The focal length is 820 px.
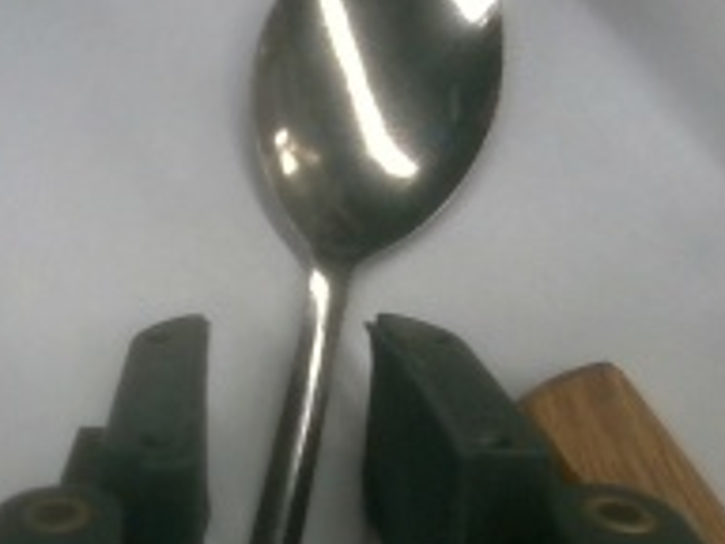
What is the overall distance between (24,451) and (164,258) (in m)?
0.034

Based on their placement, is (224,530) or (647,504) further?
(224,530)

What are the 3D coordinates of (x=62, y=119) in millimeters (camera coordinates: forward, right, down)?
(126, -48, -24)

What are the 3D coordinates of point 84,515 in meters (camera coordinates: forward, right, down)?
(0.061, -0.022, 0.019)

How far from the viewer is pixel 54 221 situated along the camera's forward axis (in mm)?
119

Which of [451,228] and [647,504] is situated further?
[451,228]

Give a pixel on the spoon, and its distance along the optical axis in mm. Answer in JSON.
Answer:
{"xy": [368, 100], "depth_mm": 122}

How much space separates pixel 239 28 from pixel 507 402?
0.084 m

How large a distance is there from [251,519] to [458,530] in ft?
0.142

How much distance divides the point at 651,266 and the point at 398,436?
5.9 cm

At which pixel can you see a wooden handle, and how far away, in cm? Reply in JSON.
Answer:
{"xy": [624, 440], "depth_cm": 10.5}

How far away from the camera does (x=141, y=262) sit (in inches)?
4.66

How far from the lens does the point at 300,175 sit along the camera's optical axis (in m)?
0.120

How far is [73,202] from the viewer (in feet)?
0.396

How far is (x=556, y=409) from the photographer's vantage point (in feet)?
0.351

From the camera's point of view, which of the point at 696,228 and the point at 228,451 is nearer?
the point at 228,451

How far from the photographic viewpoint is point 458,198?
128mm

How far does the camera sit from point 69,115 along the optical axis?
0.415ft

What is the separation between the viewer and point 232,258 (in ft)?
0.395
